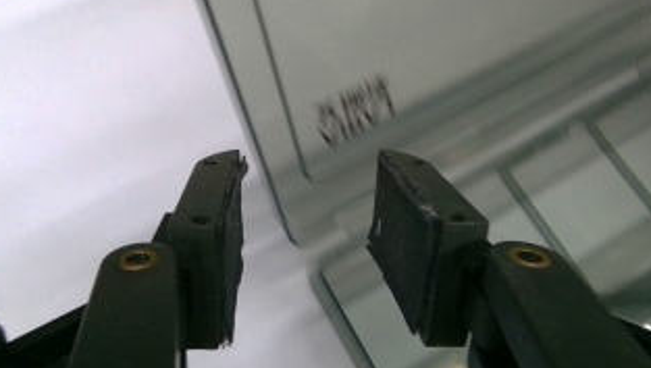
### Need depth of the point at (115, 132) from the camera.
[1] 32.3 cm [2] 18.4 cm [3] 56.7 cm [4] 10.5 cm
2

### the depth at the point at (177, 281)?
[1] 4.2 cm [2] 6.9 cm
2

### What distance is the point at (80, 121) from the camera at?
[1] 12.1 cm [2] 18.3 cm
2

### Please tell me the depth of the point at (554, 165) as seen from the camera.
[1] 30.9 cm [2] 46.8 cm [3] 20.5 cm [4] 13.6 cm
3

